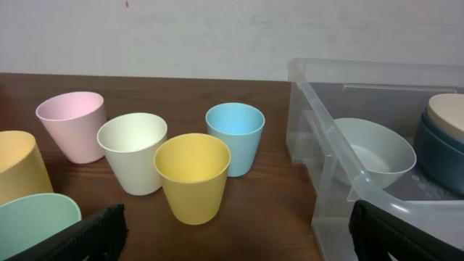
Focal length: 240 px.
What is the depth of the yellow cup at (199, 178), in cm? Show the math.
Real span ≈ 10.0 cm
Edges: (183, 134), (213, 217)
Apparent span = √((213 - 183)² + (217 - 134)²) = 88 px
Depth = focal length · real span / apparent span = 240 · 10.0 / 88 = 27.3 cm
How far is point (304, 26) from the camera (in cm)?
53.7
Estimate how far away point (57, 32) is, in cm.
52.9
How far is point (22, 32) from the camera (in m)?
0.527
